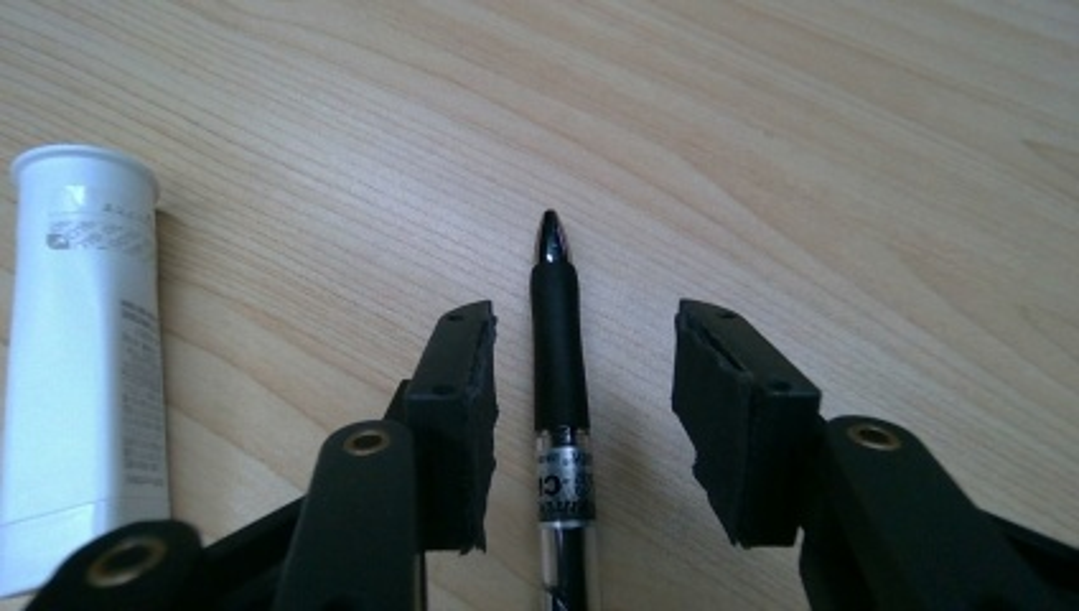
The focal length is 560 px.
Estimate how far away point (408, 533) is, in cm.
5.2
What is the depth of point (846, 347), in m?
0.133
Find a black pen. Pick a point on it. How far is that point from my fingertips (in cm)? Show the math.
Where the fingertips would meet: at (582, 337), depth ≈ 11.2 cm
Black pen: at (563, 449), depth ≈ 11.4 cm
Ahead = object depth − fingertip depth = 11.4 − 11.2 = 0.2 cm
Right of the fingertips ≈ -0.4 cm
Down from the fingertips ≈ 2.3 cm
Straight-line distance = √(ahead² + right² + down²) = √(0.2² + (-0.4)² + 2.3²) = 2.3 cm
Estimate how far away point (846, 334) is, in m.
0.134
